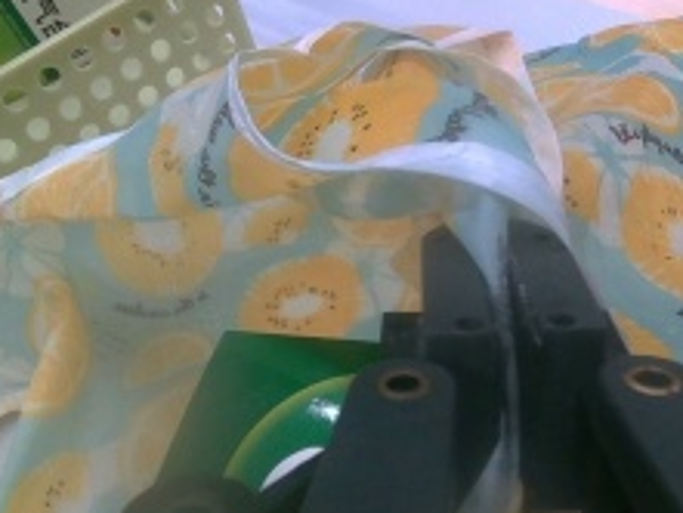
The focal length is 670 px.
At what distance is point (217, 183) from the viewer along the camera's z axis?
173mm

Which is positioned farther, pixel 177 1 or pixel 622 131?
pixel 177 1

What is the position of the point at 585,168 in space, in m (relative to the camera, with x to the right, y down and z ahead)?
(0.085, -0.031, 0.225)

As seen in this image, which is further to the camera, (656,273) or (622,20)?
(622,20)

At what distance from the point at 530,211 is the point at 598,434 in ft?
0.15

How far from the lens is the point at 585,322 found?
0.250 feet

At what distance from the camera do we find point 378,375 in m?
0.07

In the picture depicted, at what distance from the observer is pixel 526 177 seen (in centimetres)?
11.6

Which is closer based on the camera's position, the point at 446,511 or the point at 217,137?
the point at 446,511

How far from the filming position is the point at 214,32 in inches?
12.29

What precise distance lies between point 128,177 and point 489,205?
10.9 centimetres

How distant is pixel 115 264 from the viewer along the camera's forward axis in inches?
7.77

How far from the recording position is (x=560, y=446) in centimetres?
7.8

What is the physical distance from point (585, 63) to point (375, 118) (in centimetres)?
15.7

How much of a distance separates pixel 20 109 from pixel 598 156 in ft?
0.72

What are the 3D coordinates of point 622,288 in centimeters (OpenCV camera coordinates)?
(8.9, 1.0, 20.3)

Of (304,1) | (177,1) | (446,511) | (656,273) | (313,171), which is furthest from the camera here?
(304,1)

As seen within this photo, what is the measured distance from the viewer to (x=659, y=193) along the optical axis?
0.22 m

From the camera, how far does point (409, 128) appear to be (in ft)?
0.48

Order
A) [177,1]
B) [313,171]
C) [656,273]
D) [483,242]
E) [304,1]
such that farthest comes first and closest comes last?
[304,1], [177,1], [656,273], [313,171], [483,242]

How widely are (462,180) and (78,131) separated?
22.5 cm

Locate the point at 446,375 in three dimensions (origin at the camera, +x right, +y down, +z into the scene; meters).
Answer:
(0.011, 0.013, 0.071)
